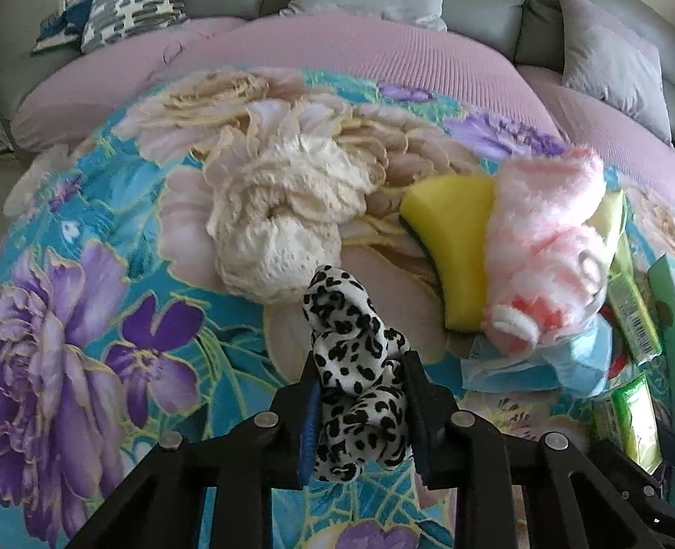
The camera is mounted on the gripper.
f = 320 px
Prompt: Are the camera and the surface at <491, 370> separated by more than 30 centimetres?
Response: no

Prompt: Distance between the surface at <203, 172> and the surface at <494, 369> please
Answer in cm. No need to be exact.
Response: 23 centimetres

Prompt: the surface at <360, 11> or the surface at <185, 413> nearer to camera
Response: the surface at <185, 413>

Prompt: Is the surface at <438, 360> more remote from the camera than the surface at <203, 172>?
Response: no

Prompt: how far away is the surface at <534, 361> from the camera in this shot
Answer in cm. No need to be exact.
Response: 11 centimetres

